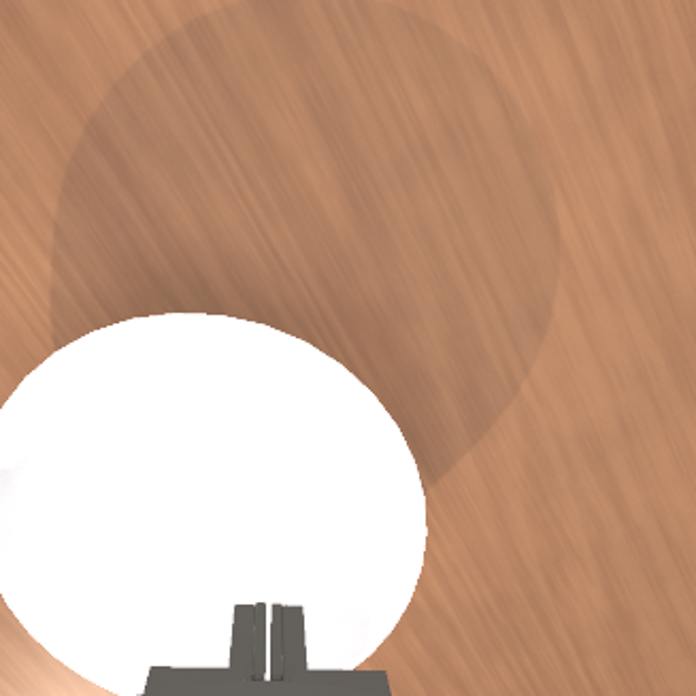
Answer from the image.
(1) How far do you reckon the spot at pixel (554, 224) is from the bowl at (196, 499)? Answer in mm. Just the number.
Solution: 176
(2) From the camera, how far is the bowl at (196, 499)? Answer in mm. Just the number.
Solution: 266
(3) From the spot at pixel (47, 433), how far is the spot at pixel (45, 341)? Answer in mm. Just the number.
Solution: 38
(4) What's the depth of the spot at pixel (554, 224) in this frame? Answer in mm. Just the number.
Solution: 256
